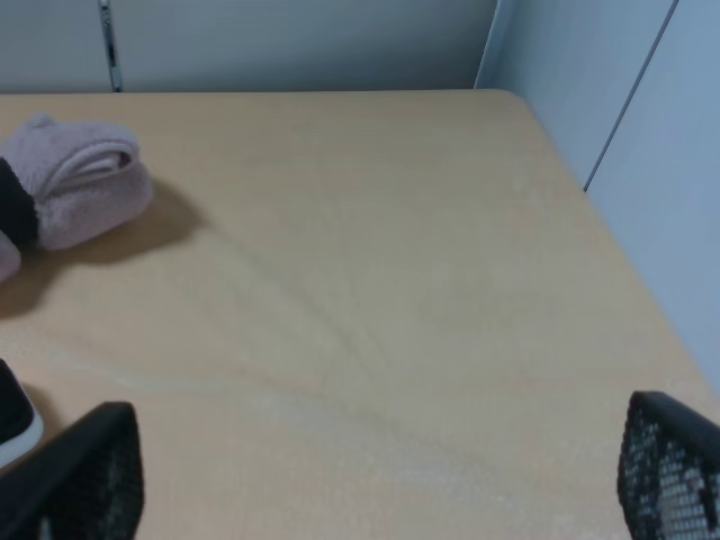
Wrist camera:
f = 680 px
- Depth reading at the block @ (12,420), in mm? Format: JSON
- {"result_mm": 377}
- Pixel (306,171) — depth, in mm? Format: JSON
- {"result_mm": 594}
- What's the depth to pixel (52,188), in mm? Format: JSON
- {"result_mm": 452}
